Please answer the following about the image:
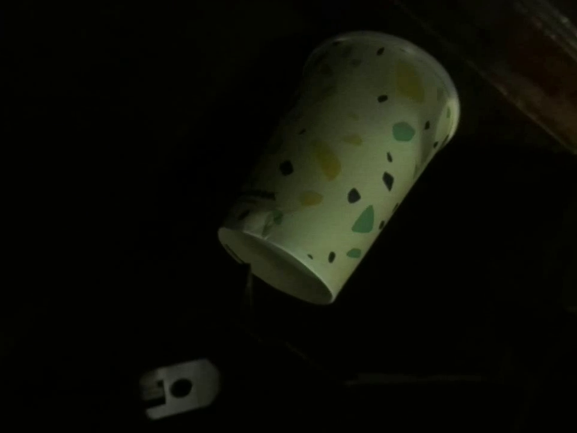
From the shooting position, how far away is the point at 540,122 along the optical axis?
0.655 feet

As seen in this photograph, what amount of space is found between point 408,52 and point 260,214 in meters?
0.10

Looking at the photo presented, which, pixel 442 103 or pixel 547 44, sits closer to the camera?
pixel 547 44

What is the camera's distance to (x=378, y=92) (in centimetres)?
18.9

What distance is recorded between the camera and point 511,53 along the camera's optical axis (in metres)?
0.18

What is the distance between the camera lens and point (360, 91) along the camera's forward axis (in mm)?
188

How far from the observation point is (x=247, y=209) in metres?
0.18

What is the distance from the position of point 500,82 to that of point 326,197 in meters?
0.09

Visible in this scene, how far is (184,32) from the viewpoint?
0.21 m

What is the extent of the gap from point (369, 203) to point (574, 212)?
8.9cm

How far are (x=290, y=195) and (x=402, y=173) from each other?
0.173 feet

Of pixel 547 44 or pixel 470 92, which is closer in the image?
pixel 547 44

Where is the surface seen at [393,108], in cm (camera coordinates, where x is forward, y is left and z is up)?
(18.9, -4.5, 4.6)

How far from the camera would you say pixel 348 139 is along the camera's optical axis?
183 millimetres

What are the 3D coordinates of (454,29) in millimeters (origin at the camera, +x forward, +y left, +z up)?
(184, -69, 77)

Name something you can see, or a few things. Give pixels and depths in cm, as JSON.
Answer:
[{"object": "white paper cup", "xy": [349, 175], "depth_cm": 18.1}]

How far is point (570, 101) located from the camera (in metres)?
0.19
